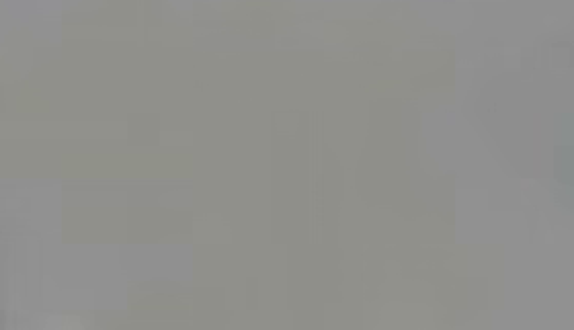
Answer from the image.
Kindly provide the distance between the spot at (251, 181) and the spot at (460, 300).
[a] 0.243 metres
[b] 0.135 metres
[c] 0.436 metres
a
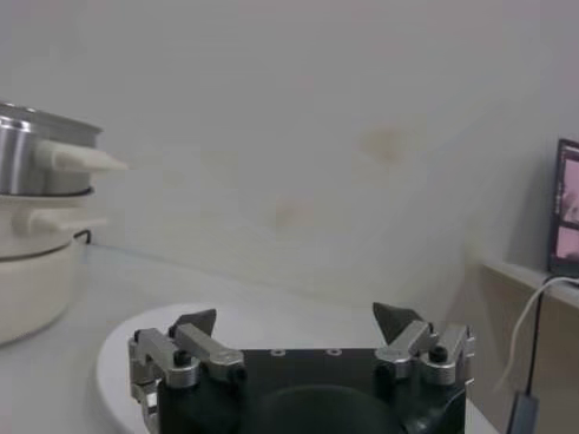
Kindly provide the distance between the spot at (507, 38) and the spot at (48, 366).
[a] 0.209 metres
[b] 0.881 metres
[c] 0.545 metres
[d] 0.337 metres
b
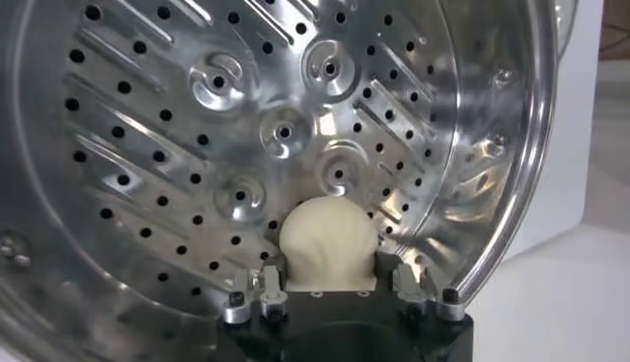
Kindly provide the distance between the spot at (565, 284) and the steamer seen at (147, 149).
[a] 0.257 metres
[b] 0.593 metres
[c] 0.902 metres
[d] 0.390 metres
b
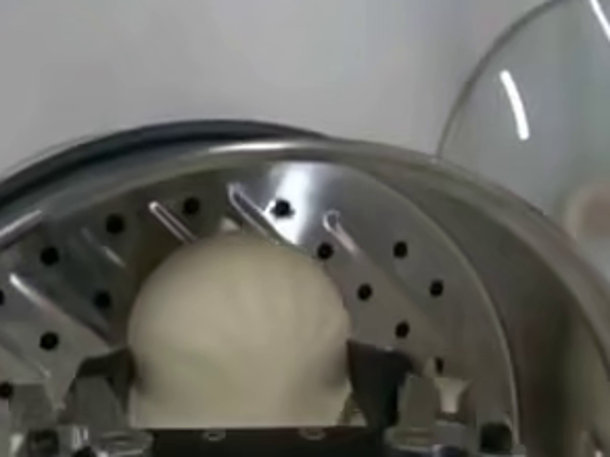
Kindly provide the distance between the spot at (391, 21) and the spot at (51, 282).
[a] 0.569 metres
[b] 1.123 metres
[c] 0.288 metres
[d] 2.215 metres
c
